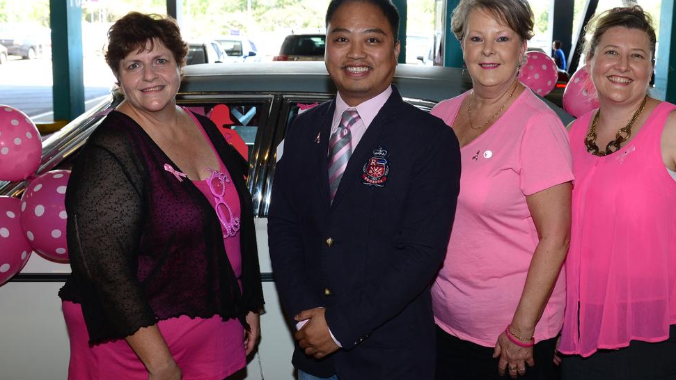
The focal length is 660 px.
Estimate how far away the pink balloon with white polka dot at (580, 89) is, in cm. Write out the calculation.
Endpoints: (581, 67), (581, 116)
Real span ~ 21.6 cm
Span in the image = 116 - 67 = 49 px
Distance from the camera = focal length * real span / span in the image = 660 * 21.6 / 49 = 290.9 cm
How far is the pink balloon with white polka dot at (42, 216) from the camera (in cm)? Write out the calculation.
Endpoints: (52, 170), (50, 261)
Real span ~ 31.6 cm
Span in the image = sqrt((52 - 50)**2 + (261 - 170)**2) = 91 px
Distance from the camera = focal length * real span / span in the image = 660 * 31.6 / 91 = 229.2 cm
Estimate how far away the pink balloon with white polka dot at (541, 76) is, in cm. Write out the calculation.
Endpoints: (546, 54), (532, 91)
Real span ~ 19.0 cm
Span in the image = sqrt((546 - 532)**2 + (91 - 54)**2) = 40 px
Distance from the camera = focal length * real span / span in the image = 660 * 19.0 / 40 = 313.5 cm
